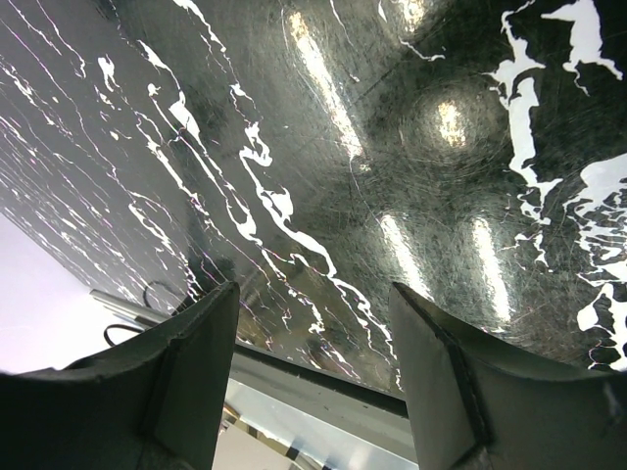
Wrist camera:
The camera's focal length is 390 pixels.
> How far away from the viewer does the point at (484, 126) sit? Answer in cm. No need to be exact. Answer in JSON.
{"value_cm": 11}
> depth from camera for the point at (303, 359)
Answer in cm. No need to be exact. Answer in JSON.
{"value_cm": 37}
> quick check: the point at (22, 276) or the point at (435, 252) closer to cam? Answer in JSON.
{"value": "point at (435, 252)"}
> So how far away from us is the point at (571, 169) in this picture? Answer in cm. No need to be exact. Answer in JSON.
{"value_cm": 11}
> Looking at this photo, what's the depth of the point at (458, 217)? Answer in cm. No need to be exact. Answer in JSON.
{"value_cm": 14}
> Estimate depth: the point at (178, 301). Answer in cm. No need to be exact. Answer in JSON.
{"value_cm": 46}
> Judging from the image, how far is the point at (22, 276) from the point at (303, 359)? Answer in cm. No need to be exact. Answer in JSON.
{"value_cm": 66}
